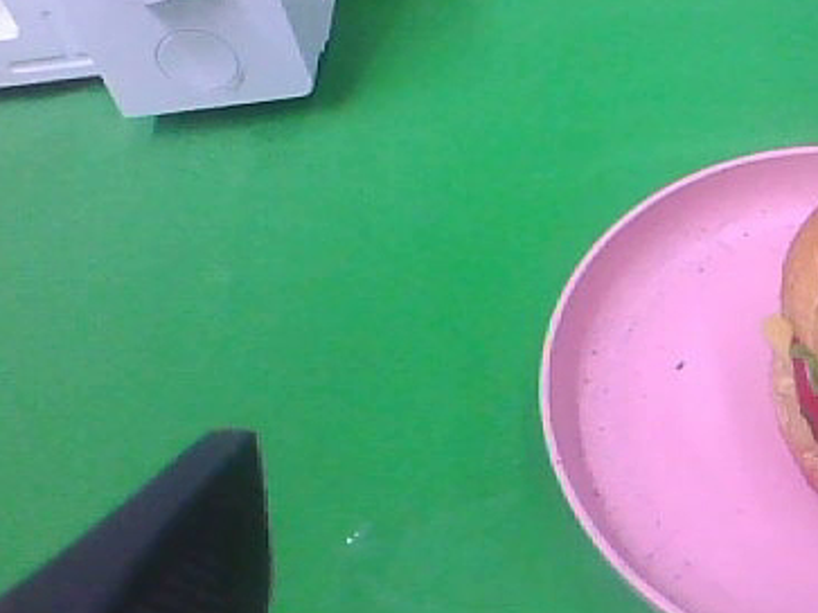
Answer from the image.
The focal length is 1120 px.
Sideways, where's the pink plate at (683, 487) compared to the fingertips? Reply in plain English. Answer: Something like 48 mm right.
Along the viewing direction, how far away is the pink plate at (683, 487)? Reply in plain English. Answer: 386 mm, roughly.
